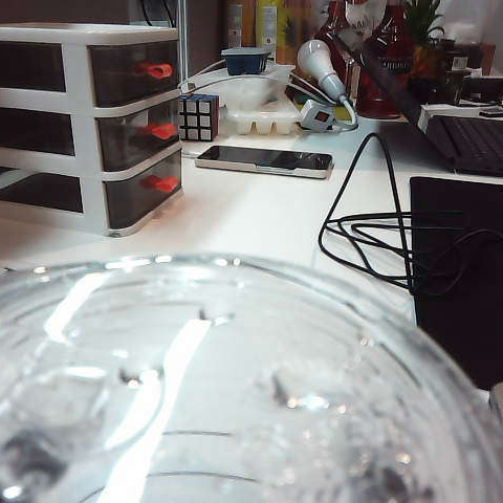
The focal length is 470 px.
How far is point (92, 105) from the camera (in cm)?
35.3
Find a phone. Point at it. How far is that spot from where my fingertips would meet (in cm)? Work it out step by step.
Where the fingertips would meet: at (189, 443), depth ≈ 9.5 cm
Phone: at (288, 162), depth ≈ 57.5 cm
Ahead = object depth − fingertip depth = 57.5 − 9.5 = 48.0 cm
Right of the fingertips ≈ 7.3 cm
Down from the fingertips ≈ -14.7 cm
Total distance = √(ahead² + right² + down²) = √(48.0² + 7.3² + (-14.7)²) = 50.7 cm
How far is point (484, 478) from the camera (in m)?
0.181
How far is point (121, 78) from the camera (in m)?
0.366
